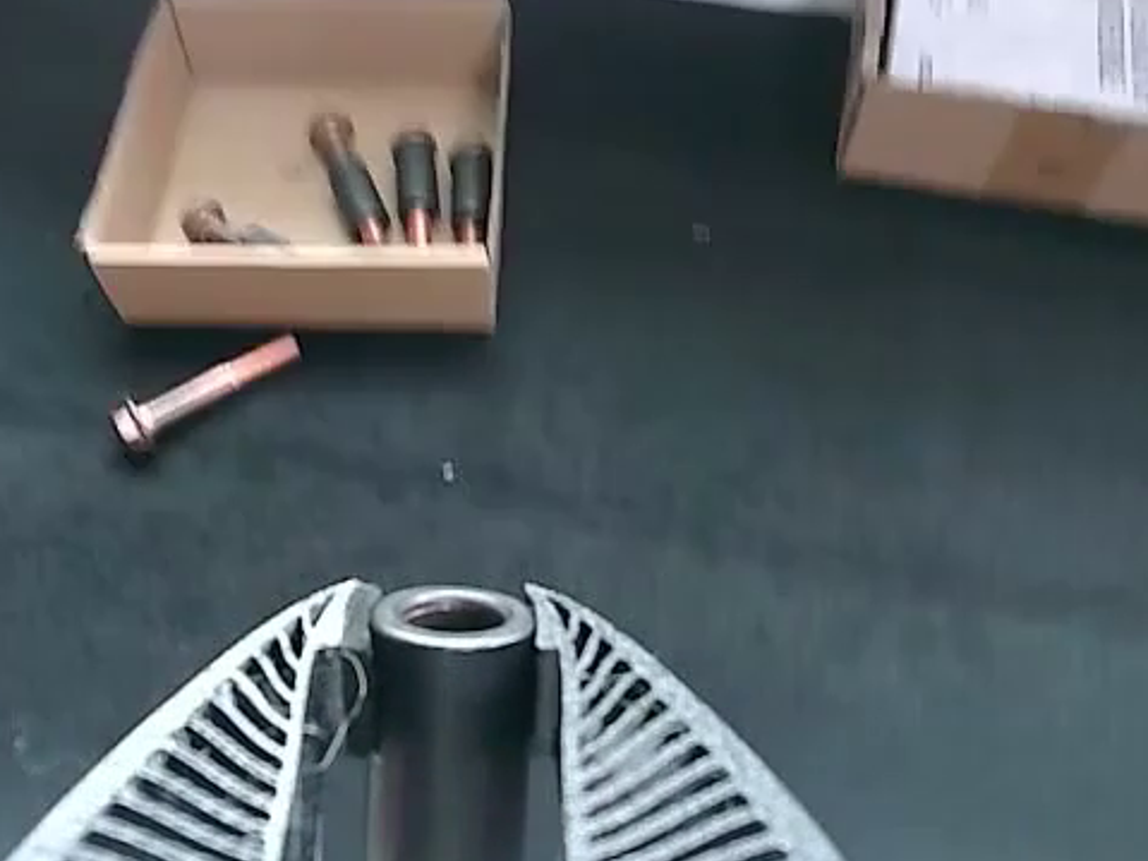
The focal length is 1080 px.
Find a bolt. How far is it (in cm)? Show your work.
Pixel: (207, 394)
Edges: (117, 438), (287, 334)
Span in the image = sqrt((287 - 117)^2 + (438 - 334)^2) = 199 px
True span: about 8.0 cm
Distance from the camera = focal length * true span / span in the image = 1080 * 8.0 / 199 = 43.4 cm
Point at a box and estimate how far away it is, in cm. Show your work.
Pixel: (291, 286)
Edges: (103, 154), (500, 161)
Span in the image = sqrt((500 - 103)^2 + (161 - 154)^2) = 397 px
True span: about 16.6 cm
Distance from the camera = focal length * true span / span in the image = 1080 * 16.6 / 397 = 45.2 cm
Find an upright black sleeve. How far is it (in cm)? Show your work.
Pixel: (454, 783)
Edges: (378, 761), (529, 766)
Span in the image = sqrt((529 - 378)^2 + (766 - 761)^2) = 151 px
True span: about 1.8 cm
Distance from the camera = focal length * true span / span in the image = 1080 * 1.8 / 151 = 12.9 cm
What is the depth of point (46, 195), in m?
0.490
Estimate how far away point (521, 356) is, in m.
0.436
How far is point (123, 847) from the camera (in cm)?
9.3
